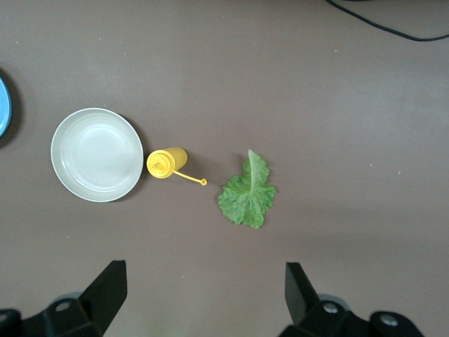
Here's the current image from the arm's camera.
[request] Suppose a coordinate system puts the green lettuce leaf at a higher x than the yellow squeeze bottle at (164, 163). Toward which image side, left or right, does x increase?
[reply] right
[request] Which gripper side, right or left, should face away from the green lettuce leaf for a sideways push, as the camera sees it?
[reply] left
